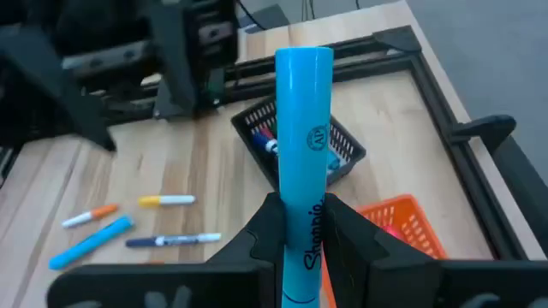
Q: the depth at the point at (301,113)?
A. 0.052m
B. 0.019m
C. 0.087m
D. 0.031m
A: C.
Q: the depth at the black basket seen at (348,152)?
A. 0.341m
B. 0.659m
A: A.
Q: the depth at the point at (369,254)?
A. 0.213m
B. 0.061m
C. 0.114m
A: B.
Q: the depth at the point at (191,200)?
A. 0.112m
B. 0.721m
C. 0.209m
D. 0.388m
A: D.
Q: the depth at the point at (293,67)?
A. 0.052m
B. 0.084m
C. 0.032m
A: B.
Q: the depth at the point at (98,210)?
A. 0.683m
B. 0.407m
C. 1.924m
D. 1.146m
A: B.
